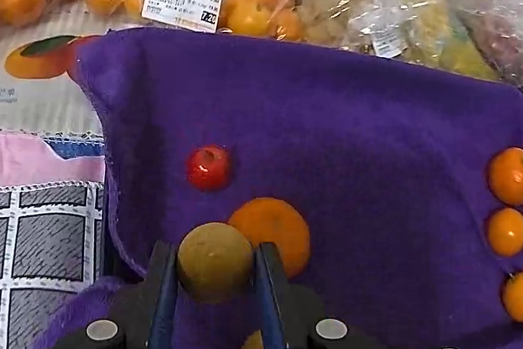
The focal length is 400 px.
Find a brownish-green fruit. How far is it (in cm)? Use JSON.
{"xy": [214, 262], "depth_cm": 11.1}
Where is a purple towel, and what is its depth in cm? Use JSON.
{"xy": [352, 117], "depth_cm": 26.1}
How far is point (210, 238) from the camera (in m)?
0.11
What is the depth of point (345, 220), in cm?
21.8
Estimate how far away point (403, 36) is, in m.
0.28
